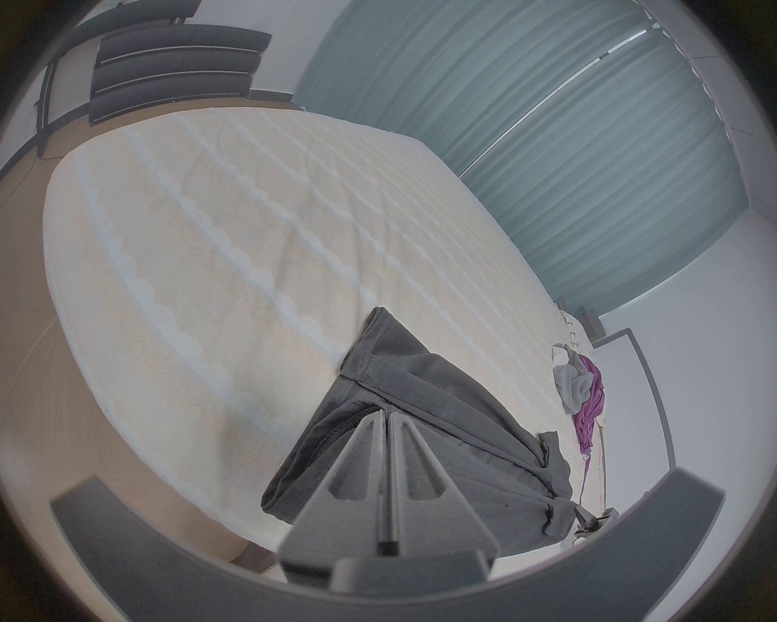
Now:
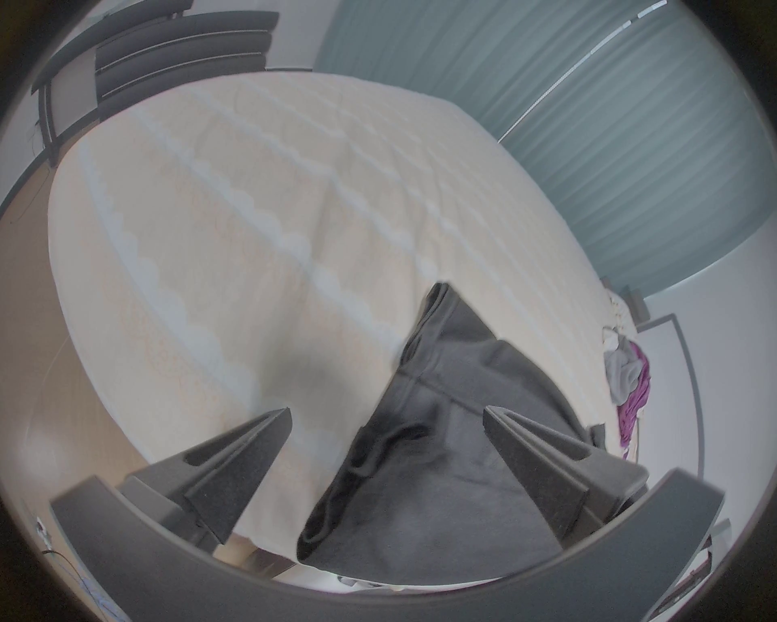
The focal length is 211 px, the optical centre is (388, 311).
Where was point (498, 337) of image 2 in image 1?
[430, 351]
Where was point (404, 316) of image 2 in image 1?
[347, 335]
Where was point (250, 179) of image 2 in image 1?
[229, 219]
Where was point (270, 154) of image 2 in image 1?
[245, 197]
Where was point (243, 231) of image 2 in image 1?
[223, 264]
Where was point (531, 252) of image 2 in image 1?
[473, 280]
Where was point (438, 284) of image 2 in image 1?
[375, 309]
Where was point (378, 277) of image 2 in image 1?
[327, 304]
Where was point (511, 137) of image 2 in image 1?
[470, 172]
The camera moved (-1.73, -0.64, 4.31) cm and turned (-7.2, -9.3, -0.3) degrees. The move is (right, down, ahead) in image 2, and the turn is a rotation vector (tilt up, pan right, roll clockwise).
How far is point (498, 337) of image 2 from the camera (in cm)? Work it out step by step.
In image 1: (430, 351)
Lens distortion: too large to triangulate
Depth ~ 19.8 cm
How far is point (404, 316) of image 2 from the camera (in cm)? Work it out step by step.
In image 1: (347, 335)
Lens distortion: small
Without the rotation = (347, 335) rotated by (7.2, 9.3, 0.3) degrees = (382, 308)
Parallax in x = 382 - 404 = -22 px
Pixels from centre = 382 - 388 = -6 px
Depth = (focal length * move right - pixels from centre * move ahead) / parallax = (211 * (-1.73) - (-6) * 4.31) / (-22) = (-365.03 - (-25.86)) / (-22) = -339.17 / (-22) = 15.4 cm
